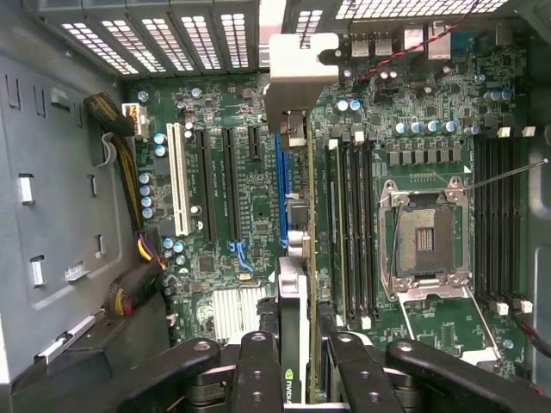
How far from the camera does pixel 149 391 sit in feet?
0.263

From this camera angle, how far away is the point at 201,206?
27.2 centimetres

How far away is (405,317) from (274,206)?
0.455 feet

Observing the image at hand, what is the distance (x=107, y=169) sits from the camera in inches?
9.22

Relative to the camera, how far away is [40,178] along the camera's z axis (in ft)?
0.532

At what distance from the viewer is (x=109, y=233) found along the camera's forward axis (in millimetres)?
232

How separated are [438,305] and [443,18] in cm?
22.6

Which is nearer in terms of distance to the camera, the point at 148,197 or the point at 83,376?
the point at 83,376

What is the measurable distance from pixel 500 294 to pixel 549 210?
79 millimetres

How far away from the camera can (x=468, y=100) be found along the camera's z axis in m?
0.276

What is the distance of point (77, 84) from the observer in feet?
0.657

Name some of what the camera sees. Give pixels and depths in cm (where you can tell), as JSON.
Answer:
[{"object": "bare CPU socket", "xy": [426, 237], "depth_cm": 28.3}, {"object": "gpu", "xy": [299, 259]}]

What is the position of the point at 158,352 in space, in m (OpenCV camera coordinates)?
(-0.082, 0.100, 0.238)

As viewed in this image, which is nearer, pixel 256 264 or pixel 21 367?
pixel 21 367

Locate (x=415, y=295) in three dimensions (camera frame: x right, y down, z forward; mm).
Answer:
(115, 70, 276)

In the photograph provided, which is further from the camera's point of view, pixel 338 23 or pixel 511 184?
pixel 511 184

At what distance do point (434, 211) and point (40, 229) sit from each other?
0.272 m

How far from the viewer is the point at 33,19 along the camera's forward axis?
0.164 m
